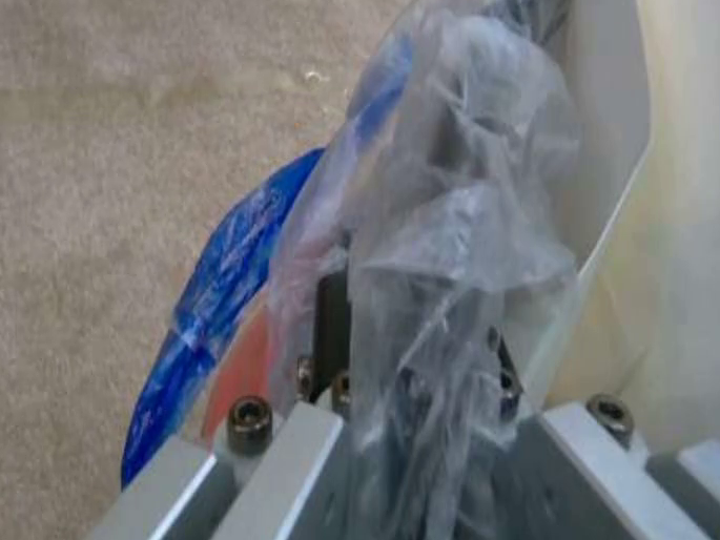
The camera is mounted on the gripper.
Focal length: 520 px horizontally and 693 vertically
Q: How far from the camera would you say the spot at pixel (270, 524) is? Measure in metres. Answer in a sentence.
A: From where the picture was taken, the spot at pixel (270, 524) is about 0.07 metres away.
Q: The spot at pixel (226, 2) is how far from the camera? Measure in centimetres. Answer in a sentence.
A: Looking through the camera, the spot at pixel (226, 2) is about 76 centimetres away.
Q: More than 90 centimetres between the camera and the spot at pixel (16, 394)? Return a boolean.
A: False
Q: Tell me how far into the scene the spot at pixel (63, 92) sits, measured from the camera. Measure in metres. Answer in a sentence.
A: From the lens, the spot at pixel (63, 92) is about 0.54 metres away.
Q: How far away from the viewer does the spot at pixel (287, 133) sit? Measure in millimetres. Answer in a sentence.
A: Relative to the camera, the spot at pixel (287, 133) sits at a depth of 648 millimetres.
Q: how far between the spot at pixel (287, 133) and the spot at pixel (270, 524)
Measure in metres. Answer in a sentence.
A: The real-world distance between the spot at pixel (287, 133) and the spot at pixel (270, 524) is approximately 0.61 metres.
